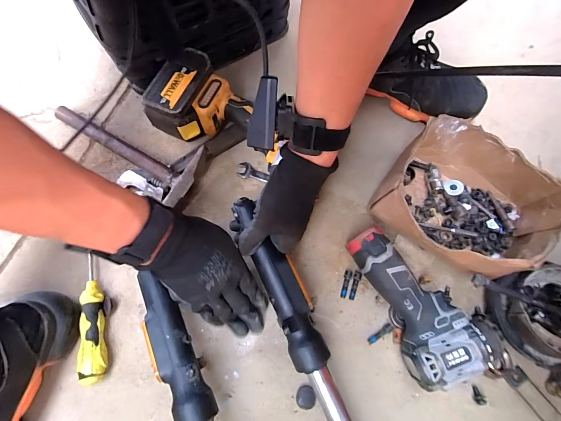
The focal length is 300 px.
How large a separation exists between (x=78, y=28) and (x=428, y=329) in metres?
0.769

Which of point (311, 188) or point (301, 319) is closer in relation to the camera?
point (311, 188)

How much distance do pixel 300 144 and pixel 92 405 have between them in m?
0.394

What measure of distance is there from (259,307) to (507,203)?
0.390m

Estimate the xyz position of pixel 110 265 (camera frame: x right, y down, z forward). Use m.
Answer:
(-0.240, 0.077, 0.422)

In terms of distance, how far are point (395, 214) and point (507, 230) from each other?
183 millimetres

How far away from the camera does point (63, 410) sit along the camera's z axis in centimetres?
36.2

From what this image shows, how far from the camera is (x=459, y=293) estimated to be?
412mm

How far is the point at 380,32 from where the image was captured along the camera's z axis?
217mm

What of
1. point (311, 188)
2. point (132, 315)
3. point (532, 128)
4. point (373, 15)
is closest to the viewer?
point (373, 15)

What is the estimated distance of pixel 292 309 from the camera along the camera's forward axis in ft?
1.129

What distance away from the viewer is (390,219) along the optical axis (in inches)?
15.41

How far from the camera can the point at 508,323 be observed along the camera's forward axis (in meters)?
0.376

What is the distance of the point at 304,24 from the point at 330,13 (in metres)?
0.025

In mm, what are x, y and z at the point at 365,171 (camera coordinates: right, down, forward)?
(135, -62, 471)

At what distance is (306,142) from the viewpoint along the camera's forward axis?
276 millimetres

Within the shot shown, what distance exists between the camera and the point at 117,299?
406 mm

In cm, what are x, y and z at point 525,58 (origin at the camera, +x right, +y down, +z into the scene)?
(45.8, -28.5, 55.8)

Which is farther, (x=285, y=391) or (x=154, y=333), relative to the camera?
(x=285, y=391)

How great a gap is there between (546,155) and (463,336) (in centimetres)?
33.6

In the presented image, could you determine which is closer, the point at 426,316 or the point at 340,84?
the point at 340,84

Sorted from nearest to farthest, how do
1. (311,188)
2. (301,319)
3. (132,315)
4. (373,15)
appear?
(373,15) < (311,188) < (301,319) < (132,315)

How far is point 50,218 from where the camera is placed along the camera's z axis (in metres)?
0.204
